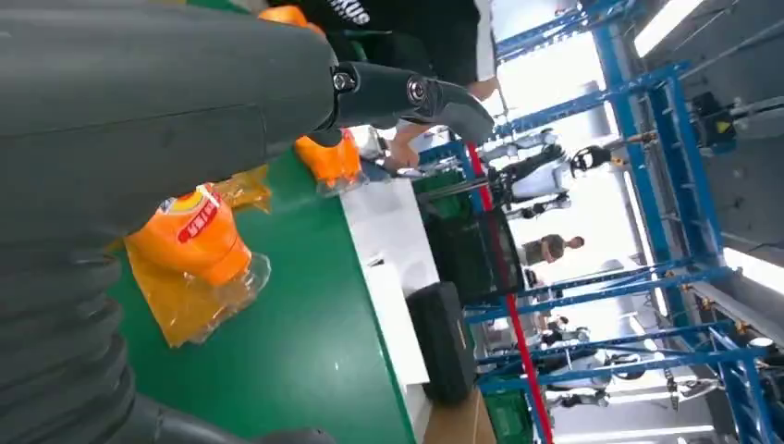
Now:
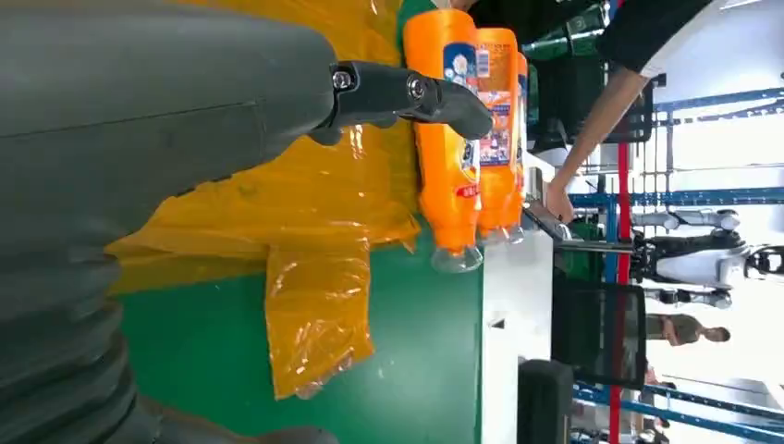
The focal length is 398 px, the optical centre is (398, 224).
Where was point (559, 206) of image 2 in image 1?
[405, 155]
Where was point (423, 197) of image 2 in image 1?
hidden
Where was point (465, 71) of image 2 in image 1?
hidden
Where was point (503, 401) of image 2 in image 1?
[399, 322]
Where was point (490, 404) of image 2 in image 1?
[389, 328]
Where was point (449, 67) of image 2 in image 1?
hidden
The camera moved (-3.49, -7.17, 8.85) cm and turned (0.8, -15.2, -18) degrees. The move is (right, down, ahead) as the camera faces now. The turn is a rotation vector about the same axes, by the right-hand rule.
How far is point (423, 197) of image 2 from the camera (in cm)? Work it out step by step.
In image 1: hidden, so can't triangulate
Estimated depth ≈ 45.7 cm
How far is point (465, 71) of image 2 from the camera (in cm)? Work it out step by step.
In image 1: hidden, so can't triangulate
Estimated depth ≈ 43.7 cm
